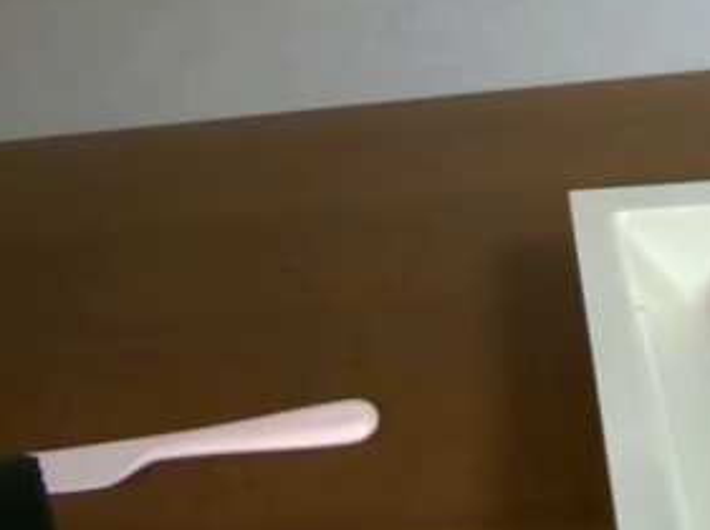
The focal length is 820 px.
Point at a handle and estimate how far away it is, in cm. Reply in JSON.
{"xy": [327, 425], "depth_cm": 33.2}
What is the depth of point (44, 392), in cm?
37.2
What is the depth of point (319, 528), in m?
0.291
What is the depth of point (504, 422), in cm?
32.5
